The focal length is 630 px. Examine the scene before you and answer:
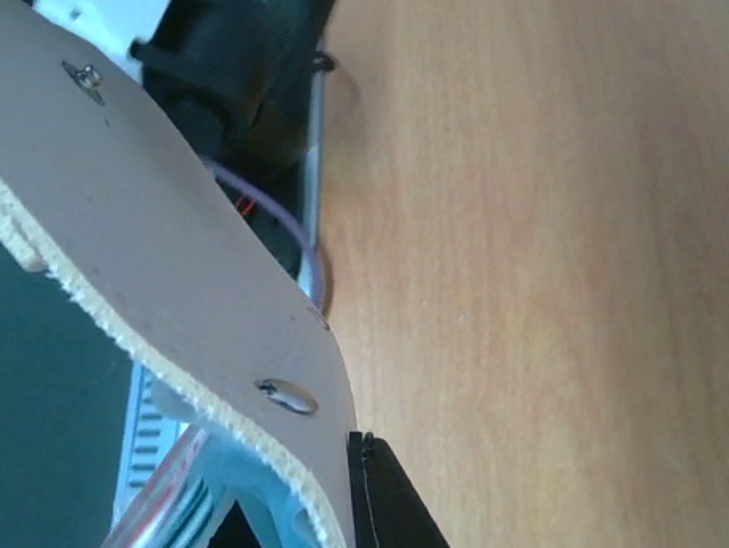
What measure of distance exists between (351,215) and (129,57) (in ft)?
0.590

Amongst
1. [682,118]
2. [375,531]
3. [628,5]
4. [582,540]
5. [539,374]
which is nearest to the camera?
[375,531]

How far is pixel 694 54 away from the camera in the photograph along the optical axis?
1.374 ft

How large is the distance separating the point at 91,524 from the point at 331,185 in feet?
0.917

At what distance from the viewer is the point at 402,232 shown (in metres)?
0.424

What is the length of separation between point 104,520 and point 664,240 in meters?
0.389

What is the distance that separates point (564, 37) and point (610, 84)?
0.053 m

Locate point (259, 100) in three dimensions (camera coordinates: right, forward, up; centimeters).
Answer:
(-6.3, 37.0, 10.5)

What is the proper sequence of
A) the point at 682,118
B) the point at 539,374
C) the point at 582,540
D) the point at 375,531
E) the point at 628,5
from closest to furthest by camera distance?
the point at 375,531
the point at 582,540
the point at 539,374
the point at 682,118
the point at 628,5

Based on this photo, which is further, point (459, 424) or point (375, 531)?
point (459, 424)

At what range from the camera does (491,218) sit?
41.1 centimetres

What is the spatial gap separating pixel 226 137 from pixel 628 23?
0.960 feet

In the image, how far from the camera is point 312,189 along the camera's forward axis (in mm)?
454

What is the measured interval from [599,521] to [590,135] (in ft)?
0.772

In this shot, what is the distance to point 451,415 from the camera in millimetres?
372

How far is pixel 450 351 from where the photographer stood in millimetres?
386

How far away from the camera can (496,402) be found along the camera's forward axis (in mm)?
368

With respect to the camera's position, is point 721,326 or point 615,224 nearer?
point 721,326

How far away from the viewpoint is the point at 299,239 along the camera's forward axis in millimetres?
433

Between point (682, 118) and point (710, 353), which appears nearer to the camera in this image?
point (710, 353)

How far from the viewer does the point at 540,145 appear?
42.3 cm

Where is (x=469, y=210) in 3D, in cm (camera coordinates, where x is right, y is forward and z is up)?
(6.9, 41.8, 4.2)

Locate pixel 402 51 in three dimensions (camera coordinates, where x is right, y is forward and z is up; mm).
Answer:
(29, 483, 174)
